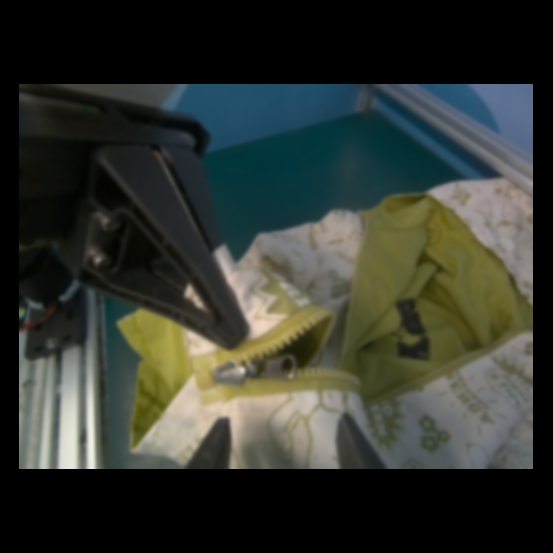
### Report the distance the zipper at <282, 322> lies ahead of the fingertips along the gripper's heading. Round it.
1 in.

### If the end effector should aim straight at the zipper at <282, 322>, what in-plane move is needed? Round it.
Right by 0 in; up by 1 in.

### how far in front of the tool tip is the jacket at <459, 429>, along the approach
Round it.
4 in.

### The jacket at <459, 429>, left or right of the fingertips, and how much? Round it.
Right by 7 in.

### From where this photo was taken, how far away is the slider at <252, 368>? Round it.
4 in.

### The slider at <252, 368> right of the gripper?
No.

